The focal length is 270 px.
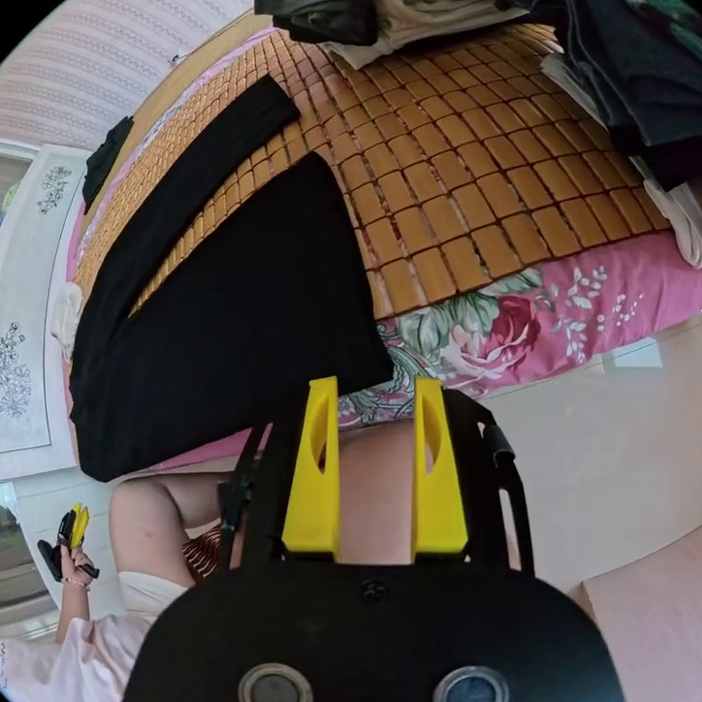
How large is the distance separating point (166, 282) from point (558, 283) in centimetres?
46.6

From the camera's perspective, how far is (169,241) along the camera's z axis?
363 mm

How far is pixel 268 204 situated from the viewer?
0.27 meters

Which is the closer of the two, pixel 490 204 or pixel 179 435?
pixel 490 204

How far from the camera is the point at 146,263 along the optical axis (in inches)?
15.15

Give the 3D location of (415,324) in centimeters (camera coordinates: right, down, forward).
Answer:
(4.9, -2.1, 20.5)

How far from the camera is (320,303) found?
23.4 centimetres

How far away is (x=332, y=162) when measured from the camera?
0.25 metres

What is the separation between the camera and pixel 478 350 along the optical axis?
192 millimetres

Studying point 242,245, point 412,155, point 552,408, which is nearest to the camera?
point 412,155

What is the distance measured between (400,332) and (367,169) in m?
0.16

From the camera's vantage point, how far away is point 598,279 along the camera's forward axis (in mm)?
145

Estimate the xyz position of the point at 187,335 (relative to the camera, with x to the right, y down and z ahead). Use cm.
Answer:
(-20.8, -2.3, 31.4)

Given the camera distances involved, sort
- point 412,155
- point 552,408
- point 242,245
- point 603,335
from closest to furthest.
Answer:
1. point 603,335
2. point 412,155
3. point 242,245
4. point 552,408

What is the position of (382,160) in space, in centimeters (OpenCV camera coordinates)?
(2.6, -18.1, 22.4)

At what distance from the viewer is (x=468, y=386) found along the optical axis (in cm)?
21.1

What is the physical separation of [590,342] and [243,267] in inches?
13.16

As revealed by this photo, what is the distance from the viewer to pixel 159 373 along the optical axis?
1.121 feet

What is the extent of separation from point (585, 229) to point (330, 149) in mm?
253

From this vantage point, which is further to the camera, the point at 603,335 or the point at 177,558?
the point at 177,558

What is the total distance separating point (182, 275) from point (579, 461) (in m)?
0.97

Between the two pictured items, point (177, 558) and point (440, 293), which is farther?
point (177, 558)

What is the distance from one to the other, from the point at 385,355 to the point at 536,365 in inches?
5.00
